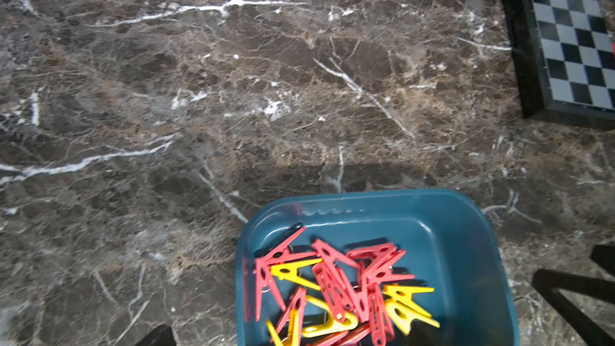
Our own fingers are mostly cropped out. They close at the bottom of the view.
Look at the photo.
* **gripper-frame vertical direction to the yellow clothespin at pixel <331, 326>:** down
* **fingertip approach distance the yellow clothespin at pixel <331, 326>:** 0.10 meters
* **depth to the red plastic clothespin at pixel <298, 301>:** 0.25 meters
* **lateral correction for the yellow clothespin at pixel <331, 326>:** 0.04 meters right
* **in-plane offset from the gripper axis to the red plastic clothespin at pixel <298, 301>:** 0.01 meters right, 0.11 meters down
